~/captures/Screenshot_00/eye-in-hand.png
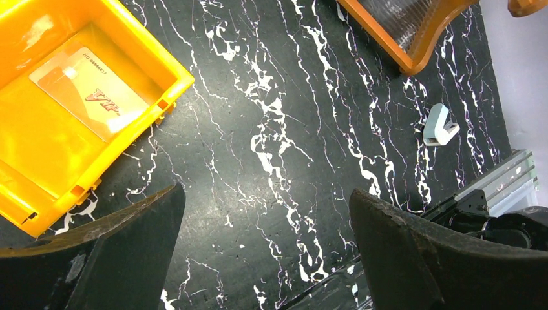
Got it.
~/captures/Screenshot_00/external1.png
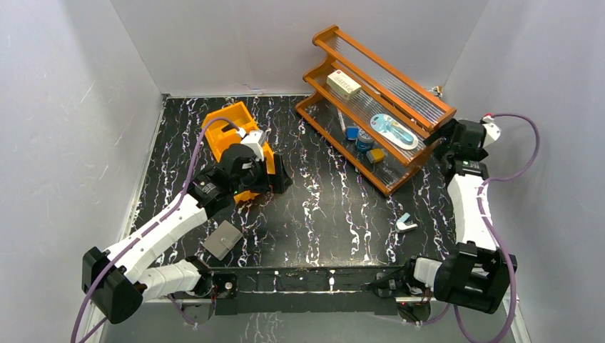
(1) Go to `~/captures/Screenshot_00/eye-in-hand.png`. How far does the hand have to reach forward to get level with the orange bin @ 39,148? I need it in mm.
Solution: about 84mm
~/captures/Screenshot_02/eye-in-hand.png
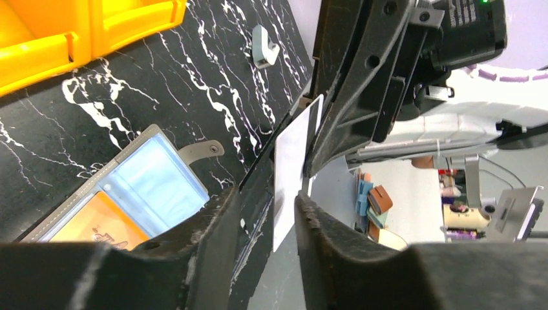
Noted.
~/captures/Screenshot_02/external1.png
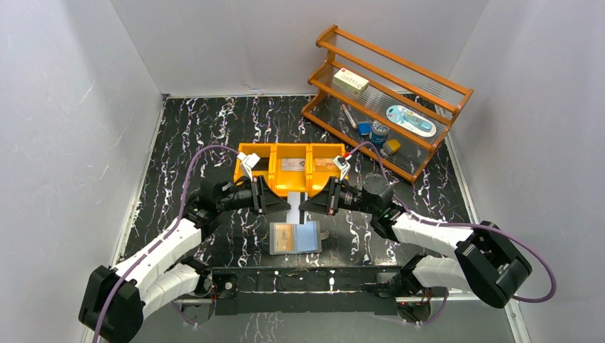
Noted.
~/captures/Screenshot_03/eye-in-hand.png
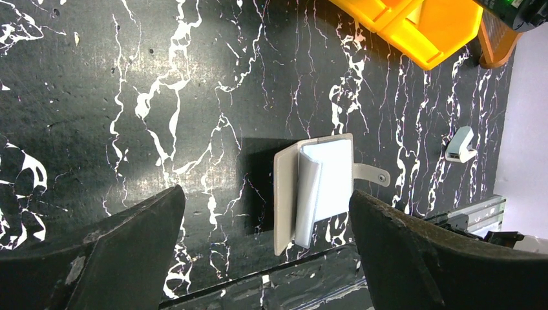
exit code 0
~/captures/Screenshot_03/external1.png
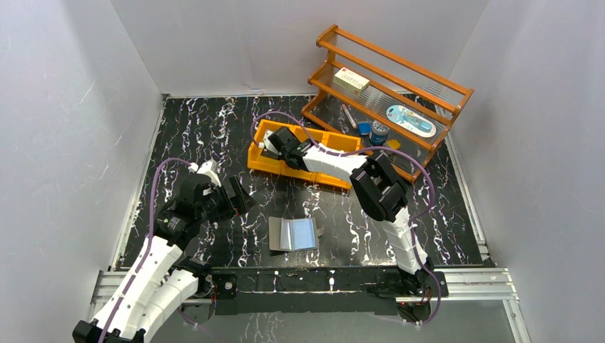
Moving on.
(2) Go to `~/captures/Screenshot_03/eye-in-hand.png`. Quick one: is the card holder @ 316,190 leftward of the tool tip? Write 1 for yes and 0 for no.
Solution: 0
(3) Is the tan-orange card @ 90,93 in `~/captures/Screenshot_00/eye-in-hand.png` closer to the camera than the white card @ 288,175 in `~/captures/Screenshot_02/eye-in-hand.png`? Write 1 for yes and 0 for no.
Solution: 0
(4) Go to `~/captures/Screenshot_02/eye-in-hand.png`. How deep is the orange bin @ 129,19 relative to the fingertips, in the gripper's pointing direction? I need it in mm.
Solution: about 156mm
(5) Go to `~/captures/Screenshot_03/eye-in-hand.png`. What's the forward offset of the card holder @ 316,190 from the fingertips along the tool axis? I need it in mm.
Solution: about 67mm
